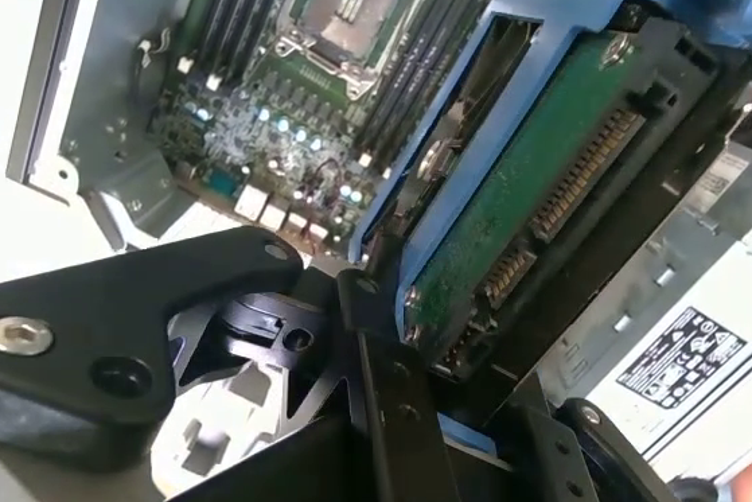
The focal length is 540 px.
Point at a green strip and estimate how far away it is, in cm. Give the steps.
Position in the image: (571, 108)
Edges: (419, 326), (600, 67)
Size in the image = sqrt((600 - 419)**2 + (326 - 67)**2) = 316 px
Physical size ~ 6.1 cm
Depth = focal length * physical size / size in the image = 540 * 6.1 / 316 = 10.4 cm
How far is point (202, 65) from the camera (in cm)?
37.0
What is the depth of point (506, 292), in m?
0.101
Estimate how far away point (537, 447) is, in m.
0.094
